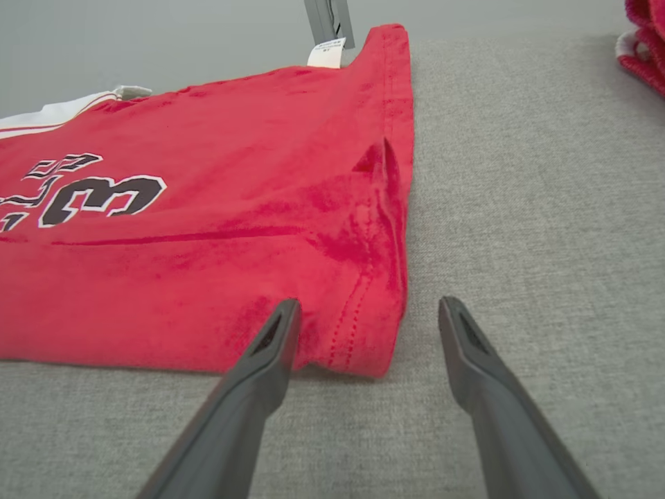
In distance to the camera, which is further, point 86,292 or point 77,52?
point 77,52

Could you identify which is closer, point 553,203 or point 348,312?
point 348,312

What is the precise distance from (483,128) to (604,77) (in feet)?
0.293

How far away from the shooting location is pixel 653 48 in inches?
6.71

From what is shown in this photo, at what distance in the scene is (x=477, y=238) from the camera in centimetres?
13.5

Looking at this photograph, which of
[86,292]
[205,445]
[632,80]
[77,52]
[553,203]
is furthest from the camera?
[77,52]

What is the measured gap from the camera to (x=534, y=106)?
18.6 centimetres

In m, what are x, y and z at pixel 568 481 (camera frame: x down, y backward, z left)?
(0.038, -0.049, -0.039)

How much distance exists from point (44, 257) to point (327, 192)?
0.491ft

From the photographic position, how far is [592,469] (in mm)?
80

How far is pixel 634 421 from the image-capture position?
0.083 metres

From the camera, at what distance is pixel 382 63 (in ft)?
0.749

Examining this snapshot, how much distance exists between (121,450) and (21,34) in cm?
84.9

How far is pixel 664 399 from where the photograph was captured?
0.084 meters

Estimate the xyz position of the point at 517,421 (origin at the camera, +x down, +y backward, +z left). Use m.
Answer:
(0.033, -0.061, -0.036)

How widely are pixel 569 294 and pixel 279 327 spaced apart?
98mm

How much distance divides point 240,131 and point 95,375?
6.22 inches

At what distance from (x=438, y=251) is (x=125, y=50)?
755mm

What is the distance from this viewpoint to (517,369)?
3.94 inches

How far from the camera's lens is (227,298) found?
136 millimetres

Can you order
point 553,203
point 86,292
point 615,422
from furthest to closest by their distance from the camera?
point 86,292 → point 553,203 → point 615,422

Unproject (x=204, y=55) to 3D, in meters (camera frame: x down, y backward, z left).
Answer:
(-0.346, -0.653, 0.226)
